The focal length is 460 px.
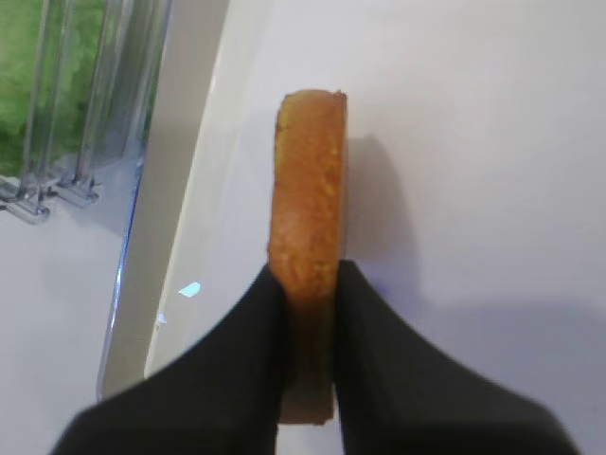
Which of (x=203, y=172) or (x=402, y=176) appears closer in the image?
(x=402, y=176)

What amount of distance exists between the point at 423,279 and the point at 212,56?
0.126 metres

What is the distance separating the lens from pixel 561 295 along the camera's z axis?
0.170 m

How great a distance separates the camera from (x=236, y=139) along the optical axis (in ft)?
0.662

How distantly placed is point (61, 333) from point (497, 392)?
280 mm

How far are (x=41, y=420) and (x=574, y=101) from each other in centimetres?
35.2

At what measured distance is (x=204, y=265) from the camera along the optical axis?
0.738ft

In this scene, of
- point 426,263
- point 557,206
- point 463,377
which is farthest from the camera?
point 426,263

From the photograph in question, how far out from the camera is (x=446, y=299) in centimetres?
18.6

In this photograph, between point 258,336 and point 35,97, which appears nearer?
point 258,336

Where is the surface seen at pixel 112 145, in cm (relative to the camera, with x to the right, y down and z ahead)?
(-8.0, -2.5, 19.5)

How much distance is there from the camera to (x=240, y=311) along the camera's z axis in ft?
0.296

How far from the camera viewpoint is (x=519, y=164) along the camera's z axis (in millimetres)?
164

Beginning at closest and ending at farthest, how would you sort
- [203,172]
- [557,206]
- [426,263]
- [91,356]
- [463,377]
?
[463,377]
[557,206]
[426,263]
[203,172]
[91,356]

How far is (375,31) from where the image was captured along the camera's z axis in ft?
0.557

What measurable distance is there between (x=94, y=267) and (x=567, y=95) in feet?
0.774

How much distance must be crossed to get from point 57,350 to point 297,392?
9.18 inches

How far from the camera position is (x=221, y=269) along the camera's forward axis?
0.729 feet

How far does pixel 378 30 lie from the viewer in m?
0.169

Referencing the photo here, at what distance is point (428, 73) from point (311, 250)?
0.097m

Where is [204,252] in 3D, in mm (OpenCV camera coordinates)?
(-48, 22, 223)

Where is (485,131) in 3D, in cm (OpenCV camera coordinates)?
(6.4, -2.6, 16.5)

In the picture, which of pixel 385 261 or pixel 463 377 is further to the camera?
pixel 385 261
